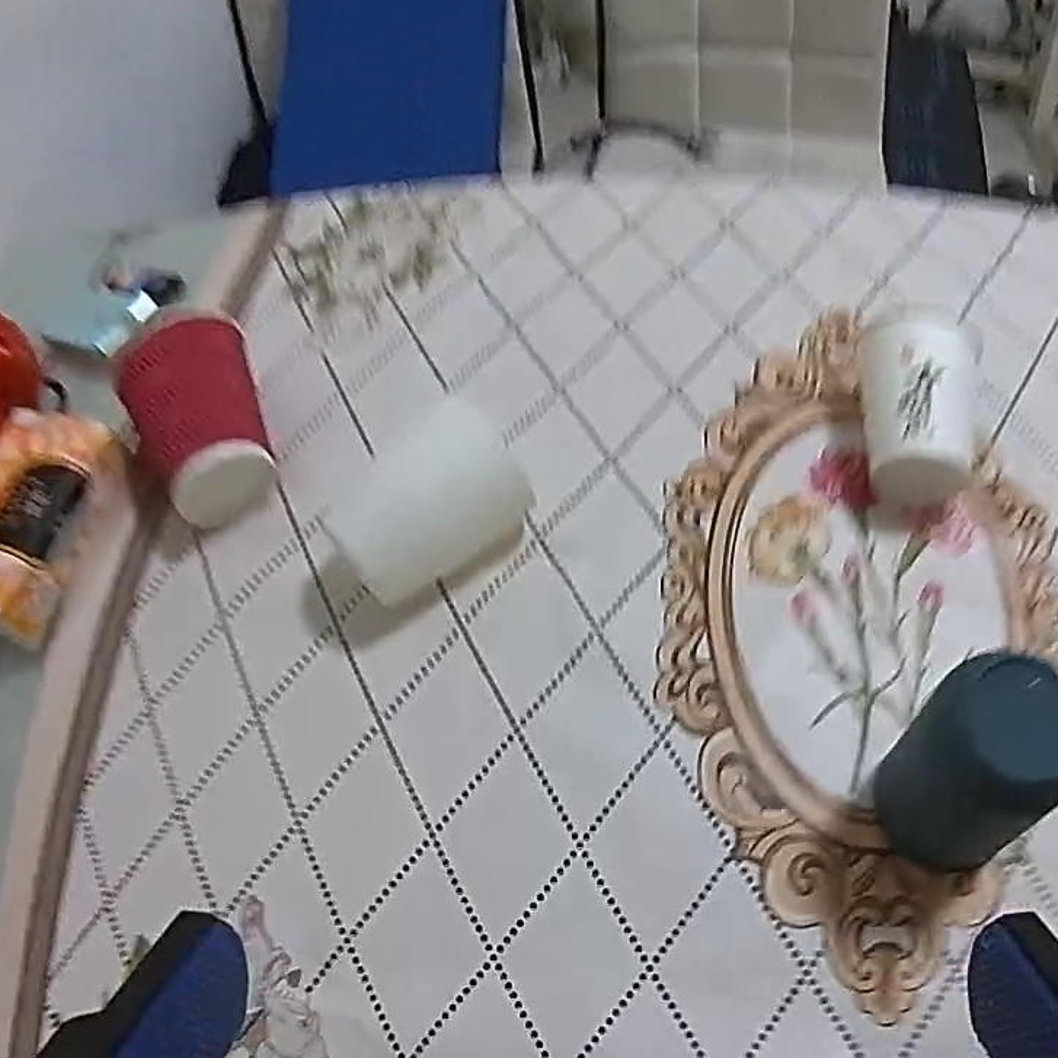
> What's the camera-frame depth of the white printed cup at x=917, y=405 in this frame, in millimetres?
about 418 mm
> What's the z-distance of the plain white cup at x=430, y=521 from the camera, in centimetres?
about 41.6 cm
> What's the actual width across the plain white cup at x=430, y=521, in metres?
about 0.094 m
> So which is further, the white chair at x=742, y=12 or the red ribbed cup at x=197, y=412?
the white chair
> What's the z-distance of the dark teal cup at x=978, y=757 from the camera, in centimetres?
about 29.1 cm
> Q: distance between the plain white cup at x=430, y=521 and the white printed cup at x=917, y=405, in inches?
about 9.8 in
